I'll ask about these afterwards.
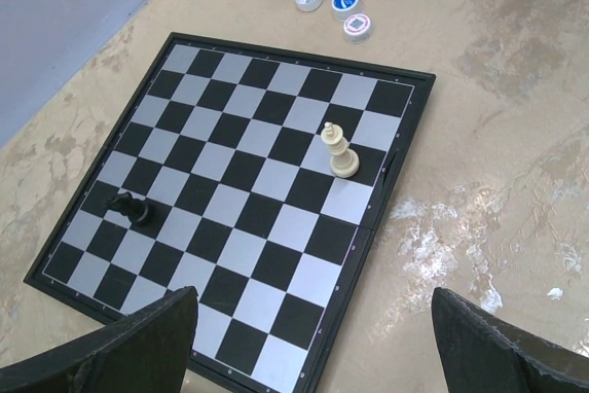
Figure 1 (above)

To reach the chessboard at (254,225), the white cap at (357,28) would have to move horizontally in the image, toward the left.
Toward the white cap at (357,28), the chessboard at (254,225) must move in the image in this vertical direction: up.
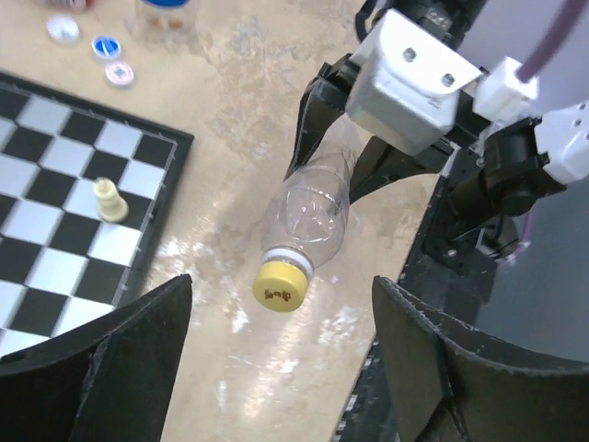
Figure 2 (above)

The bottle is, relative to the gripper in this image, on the right.
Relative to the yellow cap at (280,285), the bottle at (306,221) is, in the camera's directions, 14 millimetres right, 34 millimetres up and 27 millimetres forward.
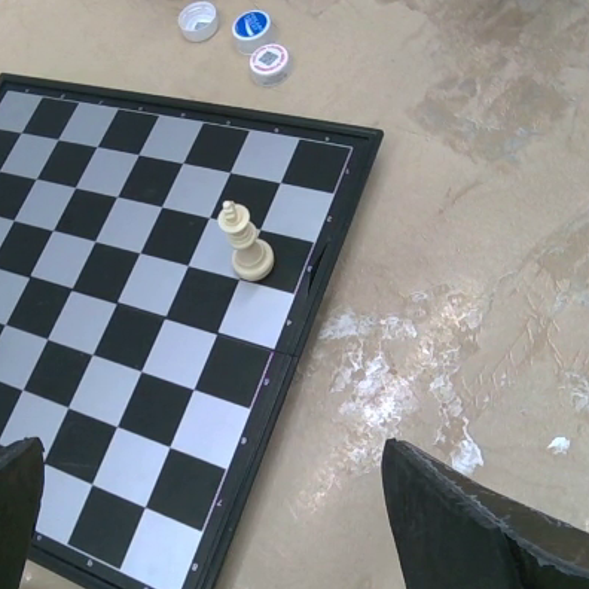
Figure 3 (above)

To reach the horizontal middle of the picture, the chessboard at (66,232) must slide right.
